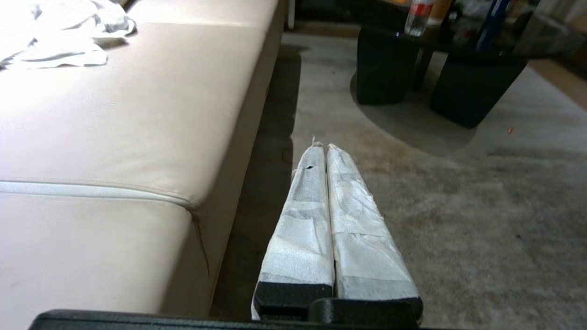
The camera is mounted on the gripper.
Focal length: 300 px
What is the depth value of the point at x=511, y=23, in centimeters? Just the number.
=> 116.9
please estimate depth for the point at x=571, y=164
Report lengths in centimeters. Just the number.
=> 122.4
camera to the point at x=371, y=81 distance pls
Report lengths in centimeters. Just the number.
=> 137.9
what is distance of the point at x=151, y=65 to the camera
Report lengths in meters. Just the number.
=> 0.700
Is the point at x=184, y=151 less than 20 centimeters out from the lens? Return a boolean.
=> False
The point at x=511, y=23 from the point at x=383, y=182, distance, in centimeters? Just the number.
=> 80.9
